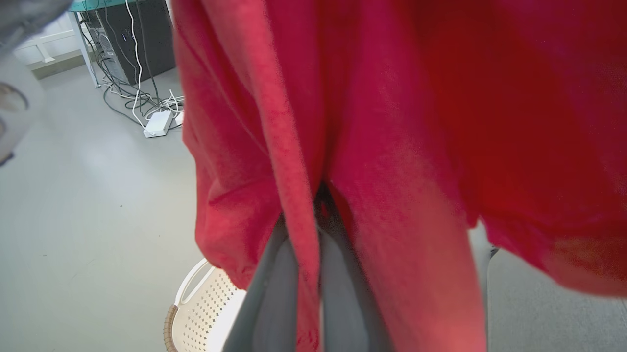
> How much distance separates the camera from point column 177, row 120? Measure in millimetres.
1180
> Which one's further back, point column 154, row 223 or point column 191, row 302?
point column 154, row 223
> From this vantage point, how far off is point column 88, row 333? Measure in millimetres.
497
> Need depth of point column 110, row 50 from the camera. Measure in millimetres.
1358
